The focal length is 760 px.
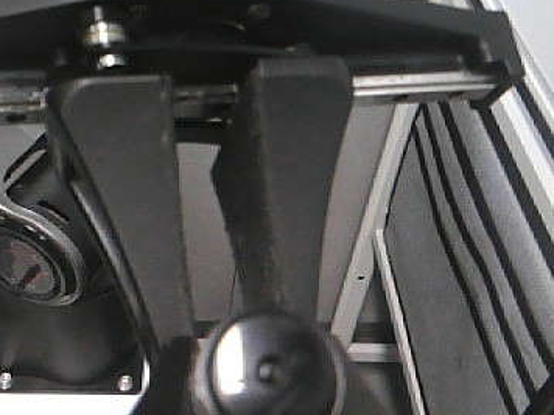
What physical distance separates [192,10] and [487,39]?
72 mm

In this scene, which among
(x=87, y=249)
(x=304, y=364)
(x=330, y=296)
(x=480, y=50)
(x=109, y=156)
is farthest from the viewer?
(x=330, y=296)

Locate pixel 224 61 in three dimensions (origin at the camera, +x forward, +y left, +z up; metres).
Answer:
(0.154, 0.011, 0.030)

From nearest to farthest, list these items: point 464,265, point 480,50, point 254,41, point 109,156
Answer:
1. point 109,156
2. point 254,41
3. point 480,50
4. point 464,265

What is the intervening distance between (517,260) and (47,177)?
40.7 cm

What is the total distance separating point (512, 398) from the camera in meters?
0.62

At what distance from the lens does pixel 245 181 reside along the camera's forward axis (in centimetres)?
15.5

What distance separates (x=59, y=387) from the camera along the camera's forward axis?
1.483 ft

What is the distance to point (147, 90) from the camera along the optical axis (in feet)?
0.45

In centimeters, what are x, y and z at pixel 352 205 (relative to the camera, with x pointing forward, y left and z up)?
(108.2, -10.7, 0.2)

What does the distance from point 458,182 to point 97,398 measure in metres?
0.43

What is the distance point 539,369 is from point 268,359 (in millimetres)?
549

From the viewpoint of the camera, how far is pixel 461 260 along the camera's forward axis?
733mm

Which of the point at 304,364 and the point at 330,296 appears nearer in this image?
the point at 304,364

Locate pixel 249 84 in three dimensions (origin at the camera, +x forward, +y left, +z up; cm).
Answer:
(14.8, 0.5, 2.4)

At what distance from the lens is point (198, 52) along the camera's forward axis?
0.487 feet

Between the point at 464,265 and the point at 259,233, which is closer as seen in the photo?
the point at 259,233

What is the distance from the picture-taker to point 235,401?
8.0 cm

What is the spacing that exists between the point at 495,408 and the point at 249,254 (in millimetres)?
558

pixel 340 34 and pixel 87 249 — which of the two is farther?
pixel 87 249

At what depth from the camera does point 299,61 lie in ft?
0.49

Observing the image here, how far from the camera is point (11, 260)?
0.37m

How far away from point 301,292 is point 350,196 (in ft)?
3.06
